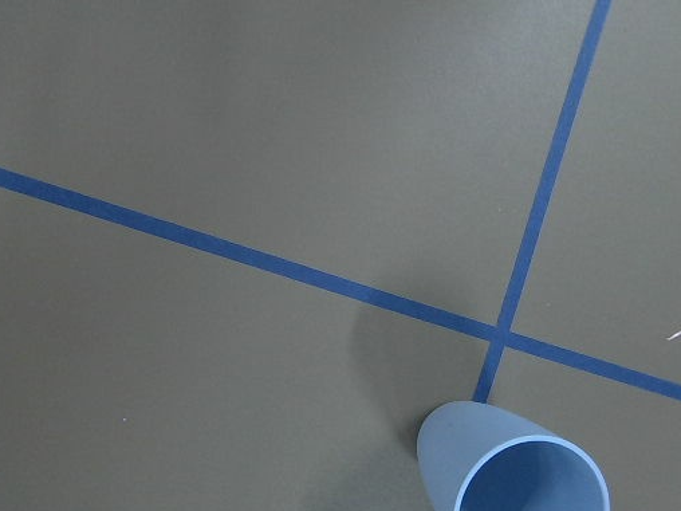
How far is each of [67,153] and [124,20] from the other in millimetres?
81

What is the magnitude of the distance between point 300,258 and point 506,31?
18.8 cm

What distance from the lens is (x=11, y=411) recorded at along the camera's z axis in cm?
34.8

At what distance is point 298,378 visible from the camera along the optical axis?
1.233 feet

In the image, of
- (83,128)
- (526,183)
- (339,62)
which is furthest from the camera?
(526,183)

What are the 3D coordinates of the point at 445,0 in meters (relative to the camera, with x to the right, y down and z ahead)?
(0.063, -0.154, 0.380)

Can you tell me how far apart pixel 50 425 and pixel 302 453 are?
0.15 meters

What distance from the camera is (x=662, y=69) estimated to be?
1.333ft

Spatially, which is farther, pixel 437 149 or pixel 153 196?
pixel 437 149

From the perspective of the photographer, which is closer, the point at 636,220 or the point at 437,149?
the point at 437,149

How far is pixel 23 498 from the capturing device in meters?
0.35

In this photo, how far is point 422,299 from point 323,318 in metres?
0.06

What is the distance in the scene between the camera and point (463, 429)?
0.33 metres

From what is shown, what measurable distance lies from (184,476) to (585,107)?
33.5cm

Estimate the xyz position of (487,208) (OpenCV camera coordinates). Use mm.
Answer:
(91, -29, 391)

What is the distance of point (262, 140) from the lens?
1.198 ft

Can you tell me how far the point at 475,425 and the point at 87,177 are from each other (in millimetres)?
252

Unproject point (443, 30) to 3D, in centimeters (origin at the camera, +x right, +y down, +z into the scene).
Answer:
(6.2, -13.6, 38.0)

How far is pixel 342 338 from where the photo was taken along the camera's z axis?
0.38m

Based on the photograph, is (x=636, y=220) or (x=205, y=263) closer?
(x=205, y=263)

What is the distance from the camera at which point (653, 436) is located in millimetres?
419

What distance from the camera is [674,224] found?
413 mm

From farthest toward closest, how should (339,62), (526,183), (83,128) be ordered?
(526,183) > (339,62) > (83,128)
